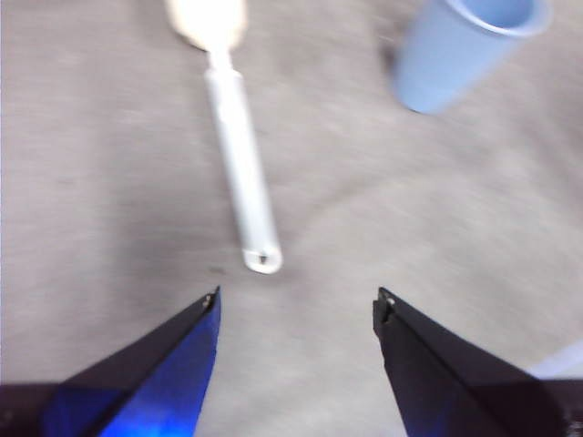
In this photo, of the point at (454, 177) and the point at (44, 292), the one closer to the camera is the point at (44, 292).
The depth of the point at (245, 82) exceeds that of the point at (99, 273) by 0.086 metres.
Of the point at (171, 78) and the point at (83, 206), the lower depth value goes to the point at (83, 206).
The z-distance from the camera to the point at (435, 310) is 0.305 metres.
